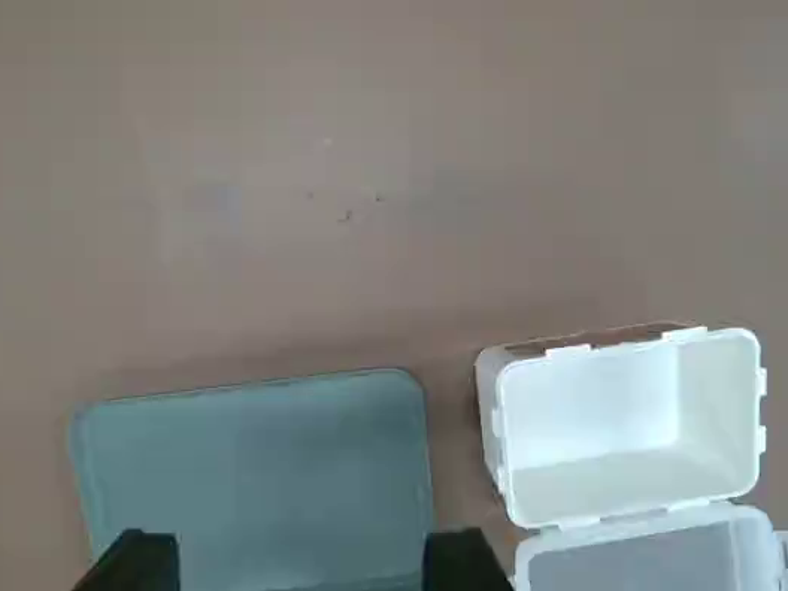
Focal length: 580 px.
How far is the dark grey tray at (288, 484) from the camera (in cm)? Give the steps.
Real span ≈ 35.4 cm
Opposite edges: (86, 519), (428, 479)
Apparent span = √((428 - 86)² + (519 - 479)²) = 344 px
Distance from the camera = focal length × real span / apparent span = 580 × 35.4 / 344 = 59.7 cm
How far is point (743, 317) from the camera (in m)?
0.567
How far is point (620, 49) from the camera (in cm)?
51.6
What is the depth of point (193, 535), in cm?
59.6
